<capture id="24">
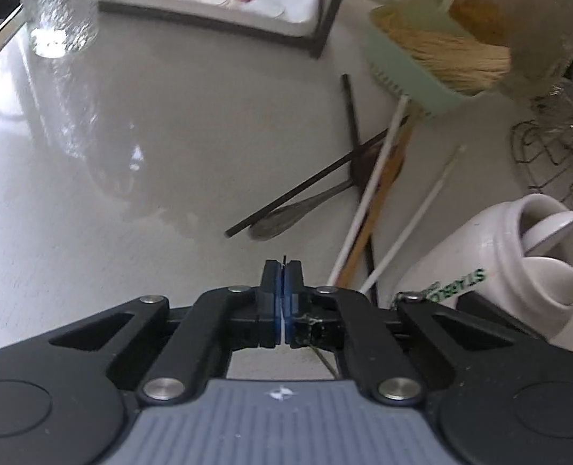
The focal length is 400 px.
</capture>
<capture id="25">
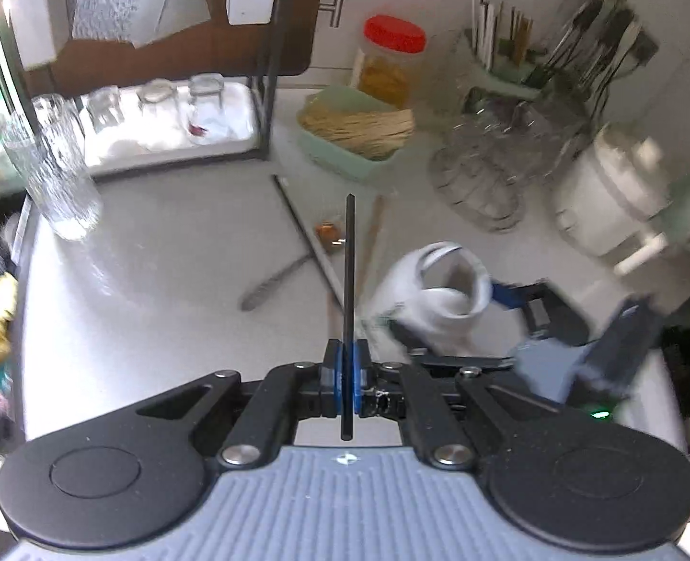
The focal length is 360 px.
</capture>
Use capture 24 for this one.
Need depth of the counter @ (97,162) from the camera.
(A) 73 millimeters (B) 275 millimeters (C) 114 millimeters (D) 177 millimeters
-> B
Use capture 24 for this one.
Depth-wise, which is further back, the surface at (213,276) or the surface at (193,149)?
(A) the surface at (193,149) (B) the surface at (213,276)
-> A
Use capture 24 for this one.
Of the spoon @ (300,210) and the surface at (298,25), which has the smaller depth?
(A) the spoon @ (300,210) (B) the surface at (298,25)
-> A
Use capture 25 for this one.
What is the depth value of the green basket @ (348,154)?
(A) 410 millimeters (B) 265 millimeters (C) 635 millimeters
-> A
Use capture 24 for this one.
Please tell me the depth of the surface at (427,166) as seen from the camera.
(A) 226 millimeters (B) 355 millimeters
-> B
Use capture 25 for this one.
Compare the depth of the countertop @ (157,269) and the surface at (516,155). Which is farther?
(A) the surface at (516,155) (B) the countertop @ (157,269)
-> A
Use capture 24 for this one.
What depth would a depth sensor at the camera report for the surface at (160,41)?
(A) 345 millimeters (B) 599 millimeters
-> A
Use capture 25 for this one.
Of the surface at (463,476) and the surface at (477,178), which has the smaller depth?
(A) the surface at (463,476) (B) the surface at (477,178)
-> A
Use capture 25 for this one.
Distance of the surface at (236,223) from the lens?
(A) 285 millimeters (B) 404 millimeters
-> B
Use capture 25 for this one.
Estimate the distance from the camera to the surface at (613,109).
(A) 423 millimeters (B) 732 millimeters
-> B
